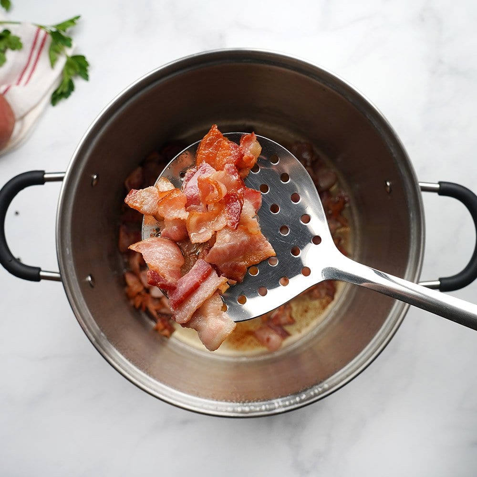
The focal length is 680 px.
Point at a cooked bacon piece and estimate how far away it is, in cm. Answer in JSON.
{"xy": [238, 251], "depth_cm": 46.6}
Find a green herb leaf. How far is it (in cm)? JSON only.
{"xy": [68, 76], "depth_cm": 55.3}
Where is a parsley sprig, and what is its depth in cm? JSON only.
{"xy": [71, 61], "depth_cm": 55.2}
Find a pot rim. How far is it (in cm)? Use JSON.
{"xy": [207, 403], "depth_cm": 49.1}
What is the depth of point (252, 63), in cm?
49.9
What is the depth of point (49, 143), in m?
0.558
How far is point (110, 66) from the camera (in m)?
0.557
